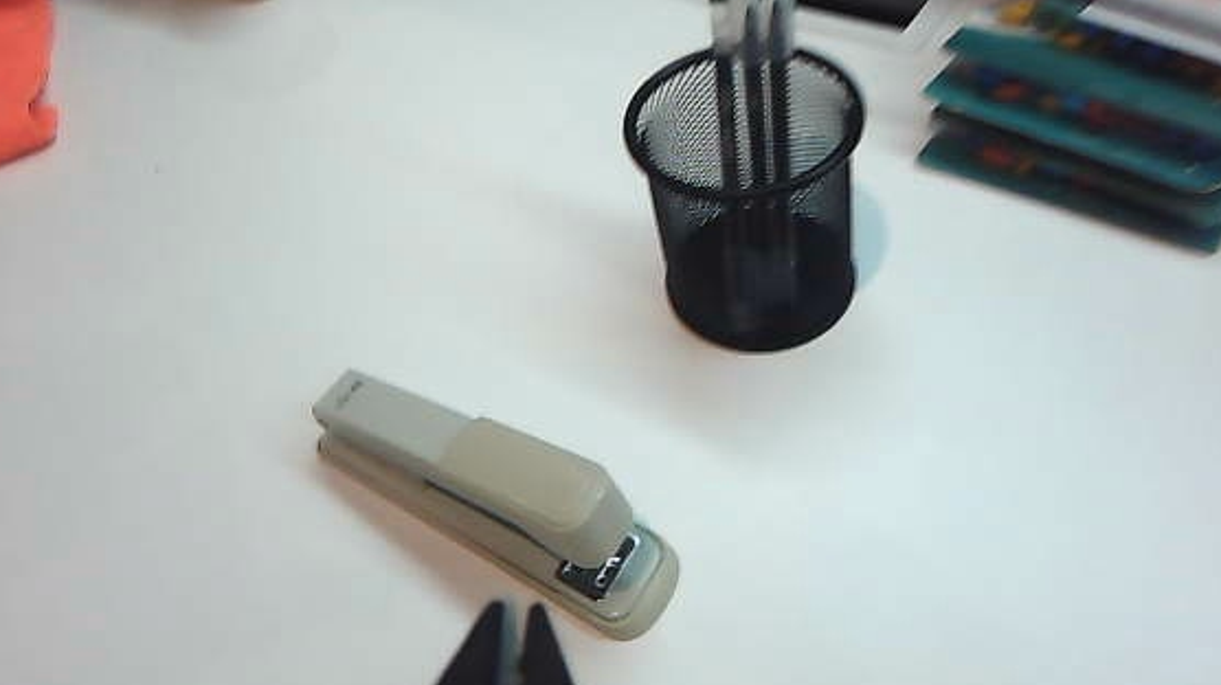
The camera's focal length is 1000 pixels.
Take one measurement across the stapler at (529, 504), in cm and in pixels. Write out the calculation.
Actual size ≈ 15.9 cm
Edges: (334, 382), (671, 593)
Size in pixels = √((671 − 334)² + (593 − 382)²) = 398 px
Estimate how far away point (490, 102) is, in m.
0.572
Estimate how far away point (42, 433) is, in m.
0.461
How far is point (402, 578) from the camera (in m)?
0.378
